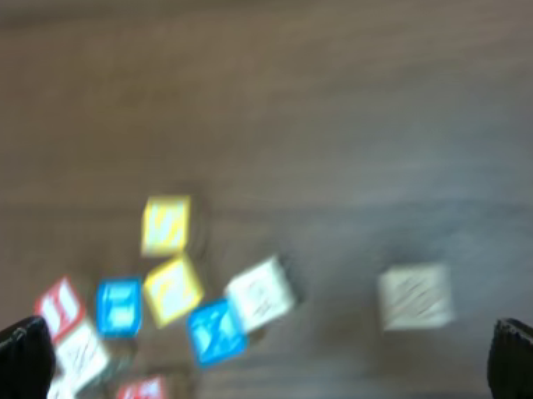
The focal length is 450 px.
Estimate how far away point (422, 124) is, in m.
0.282
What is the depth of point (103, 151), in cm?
34.2
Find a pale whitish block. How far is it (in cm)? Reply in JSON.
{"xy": [413, 285], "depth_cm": 24.7}
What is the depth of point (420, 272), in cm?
24.8
